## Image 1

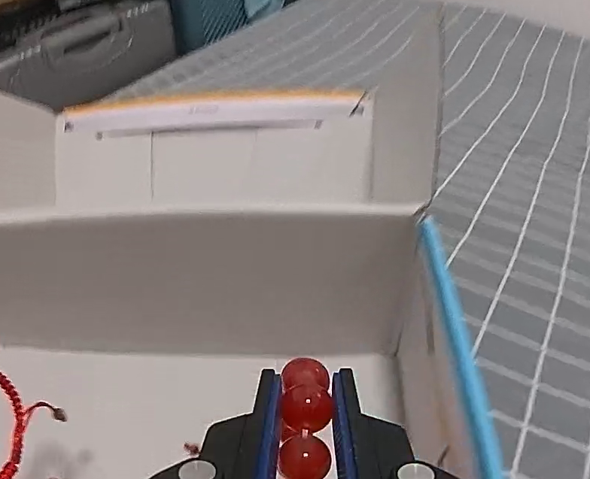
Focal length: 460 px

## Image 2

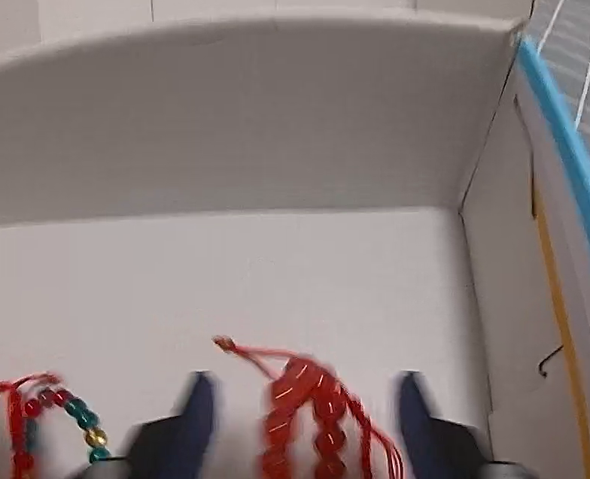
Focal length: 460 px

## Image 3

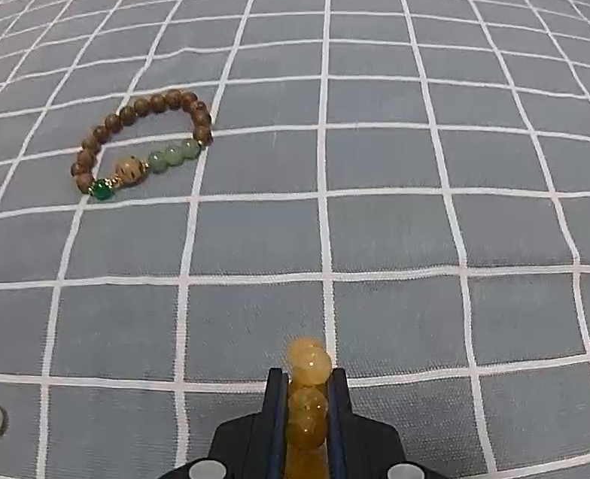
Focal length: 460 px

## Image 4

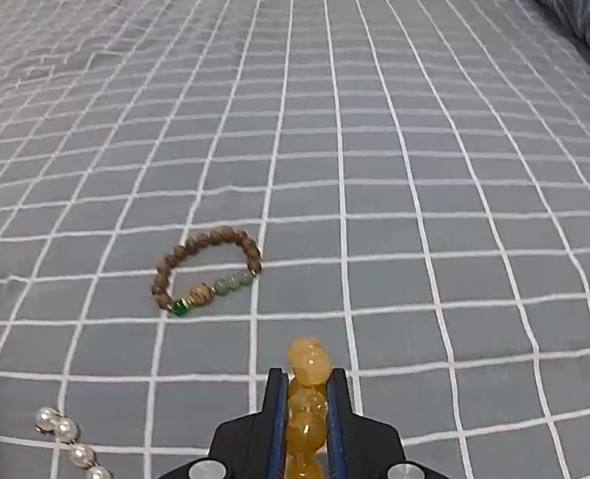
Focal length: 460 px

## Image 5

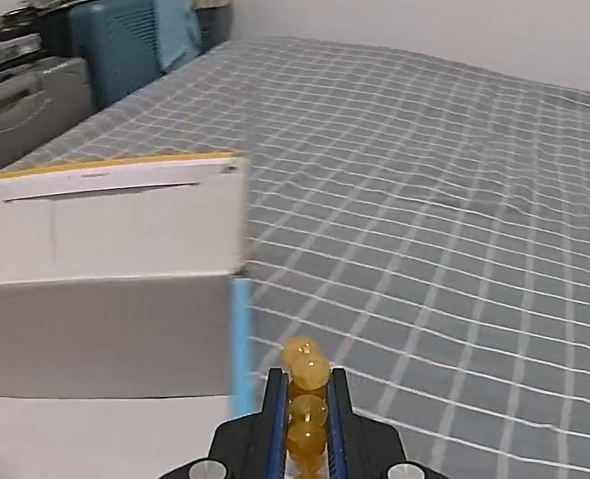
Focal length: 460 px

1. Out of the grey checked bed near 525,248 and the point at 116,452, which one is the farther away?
the grey checked bed near 525,248
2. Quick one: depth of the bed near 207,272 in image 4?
roughly 264 millimetres
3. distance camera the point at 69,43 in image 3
roughly 259 millimetres
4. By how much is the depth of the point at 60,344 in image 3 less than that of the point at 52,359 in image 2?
69 millimetres
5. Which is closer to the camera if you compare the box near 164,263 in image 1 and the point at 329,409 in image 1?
the point at 329,409 in image 1
